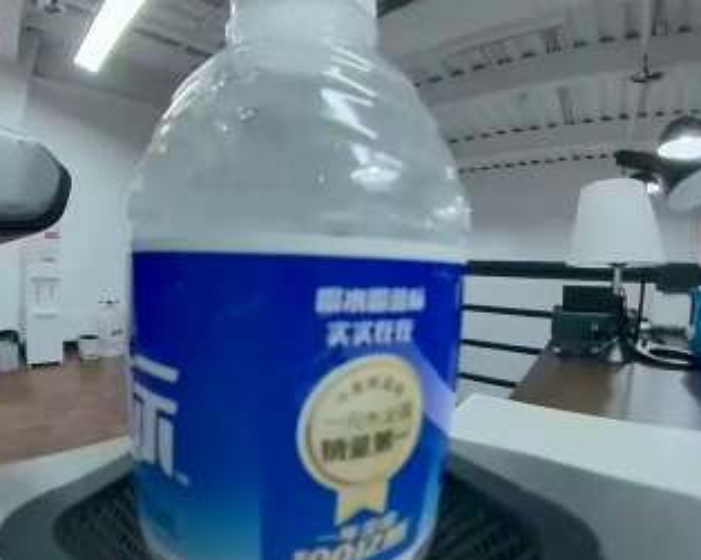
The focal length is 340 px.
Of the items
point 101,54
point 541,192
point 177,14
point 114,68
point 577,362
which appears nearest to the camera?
point 577,362

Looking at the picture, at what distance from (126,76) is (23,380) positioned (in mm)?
2813

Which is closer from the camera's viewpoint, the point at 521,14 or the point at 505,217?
the point at 521,14

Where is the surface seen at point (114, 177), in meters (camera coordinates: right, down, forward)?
(-2.151, -0.954, 2.554)

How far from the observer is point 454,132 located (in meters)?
4.42

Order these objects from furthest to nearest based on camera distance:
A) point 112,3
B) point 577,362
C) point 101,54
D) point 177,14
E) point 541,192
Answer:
point 541,192 → point 177,14 → point 101,54 → point 112,3 → point 577,362

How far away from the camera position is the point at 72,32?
1807mm

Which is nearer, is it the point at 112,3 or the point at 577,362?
the point at 577,362

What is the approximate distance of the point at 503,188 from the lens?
5.21 meters

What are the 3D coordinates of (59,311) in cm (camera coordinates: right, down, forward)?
(-222.5, 26.8, 201.4)

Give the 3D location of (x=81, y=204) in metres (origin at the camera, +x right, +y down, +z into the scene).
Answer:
(-2.343, -0.665, 2.341)

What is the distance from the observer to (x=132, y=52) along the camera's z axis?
2.25 m

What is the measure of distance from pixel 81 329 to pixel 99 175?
1426 mm

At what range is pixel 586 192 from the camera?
638 millimetres

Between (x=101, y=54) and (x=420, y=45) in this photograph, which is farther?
(x=420, y=45)

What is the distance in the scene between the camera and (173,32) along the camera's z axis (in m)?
2.11

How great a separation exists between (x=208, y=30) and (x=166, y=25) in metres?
0.35

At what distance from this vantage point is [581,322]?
0.83 m

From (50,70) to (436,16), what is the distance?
10.477 feet

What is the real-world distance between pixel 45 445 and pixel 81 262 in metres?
1.84

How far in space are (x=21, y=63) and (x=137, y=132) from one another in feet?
4.09

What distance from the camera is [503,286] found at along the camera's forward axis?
484.8 centimetres

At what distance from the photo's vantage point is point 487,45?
2496 mm
